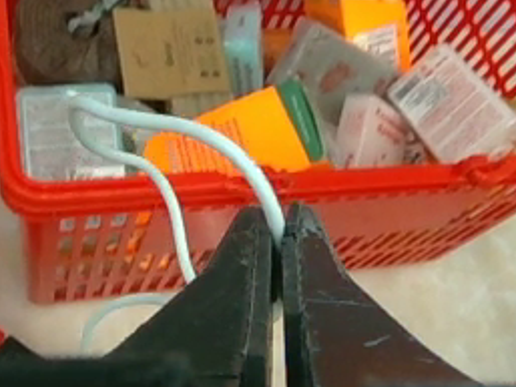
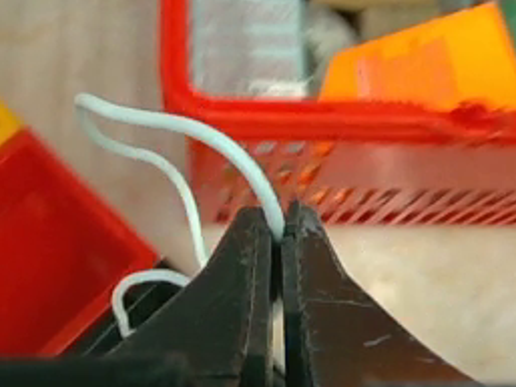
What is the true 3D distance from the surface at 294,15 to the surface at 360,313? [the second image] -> 0.400 m.
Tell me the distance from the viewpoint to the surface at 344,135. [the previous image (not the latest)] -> 0.647 m.
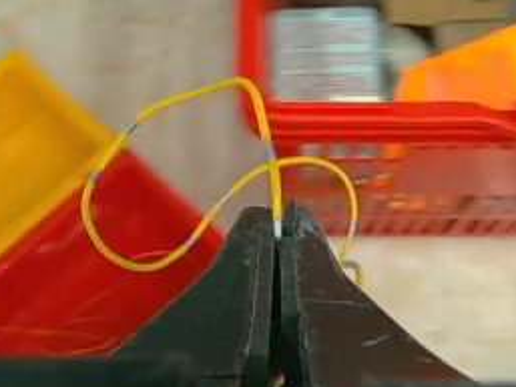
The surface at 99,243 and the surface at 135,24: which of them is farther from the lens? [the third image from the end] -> The surface at 135,24.
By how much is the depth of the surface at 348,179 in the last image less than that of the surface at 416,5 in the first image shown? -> 0.300 m.
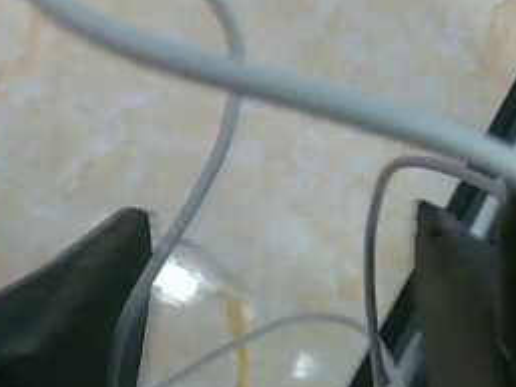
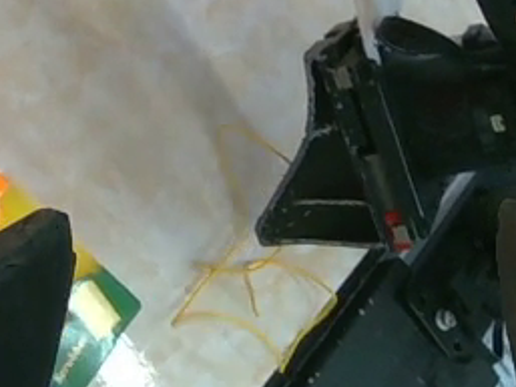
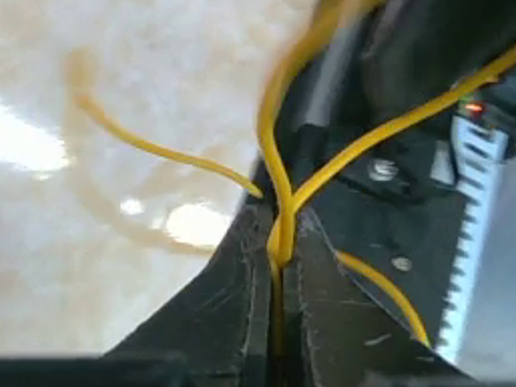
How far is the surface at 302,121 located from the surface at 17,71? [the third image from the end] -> 0.160 m.
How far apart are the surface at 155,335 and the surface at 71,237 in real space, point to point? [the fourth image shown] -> 0.065 m.
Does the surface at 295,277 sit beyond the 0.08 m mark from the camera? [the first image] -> Yes.
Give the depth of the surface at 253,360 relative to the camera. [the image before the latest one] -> 0.431 m.
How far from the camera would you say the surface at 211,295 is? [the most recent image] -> 0.100 m.
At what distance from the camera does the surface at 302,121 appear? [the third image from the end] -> 0.455 m.
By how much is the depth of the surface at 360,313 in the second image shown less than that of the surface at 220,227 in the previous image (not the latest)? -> 0.339 m.
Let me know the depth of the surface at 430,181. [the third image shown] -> 0.477 m.
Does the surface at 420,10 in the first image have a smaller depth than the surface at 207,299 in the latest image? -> No.
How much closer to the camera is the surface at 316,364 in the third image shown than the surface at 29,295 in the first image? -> 0.529 m.
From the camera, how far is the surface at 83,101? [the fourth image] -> 0.419 m.
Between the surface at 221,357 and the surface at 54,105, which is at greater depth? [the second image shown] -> The surface at 54,105.
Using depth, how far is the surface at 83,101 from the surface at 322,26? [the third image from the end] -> 0.154 m.
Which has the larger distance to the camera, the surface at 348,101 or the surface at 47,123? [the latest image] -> The surface at 348,101.
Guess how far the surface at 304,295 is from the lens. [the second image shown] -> 0.099 m.
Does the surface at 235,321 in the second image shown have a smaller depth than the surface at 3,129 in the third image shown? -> Yes.
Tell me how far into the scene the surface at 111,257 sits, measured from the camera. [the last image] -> 0.373 m.
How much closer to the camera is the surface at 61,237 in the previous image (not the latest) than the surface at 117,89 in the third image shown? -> 0.510 m.
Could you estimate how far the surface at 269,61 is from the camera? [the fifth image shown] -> 0.475 m.
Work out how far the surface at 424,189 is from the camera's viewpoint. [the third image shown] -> 0.495 m.
